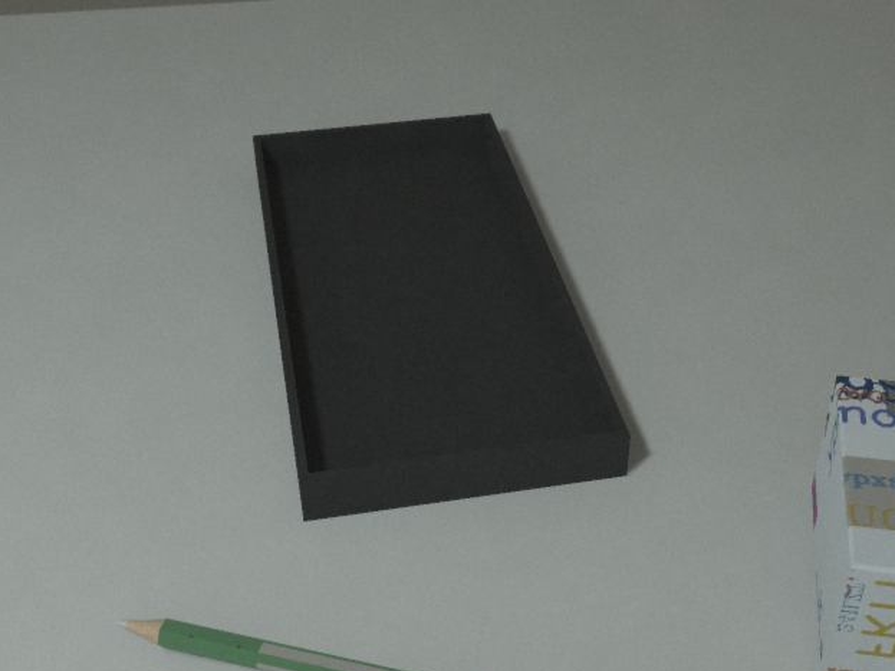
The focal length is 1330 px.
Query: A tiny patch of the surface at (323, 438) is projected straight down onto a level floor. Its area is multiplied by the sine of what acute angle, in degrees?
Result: 90
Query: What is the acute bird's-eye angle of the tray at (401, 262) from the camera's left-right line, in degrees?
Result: 80
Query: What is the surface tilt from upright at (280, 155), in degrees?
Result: 0
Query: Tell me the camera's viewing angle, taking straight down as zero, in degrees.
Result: 52
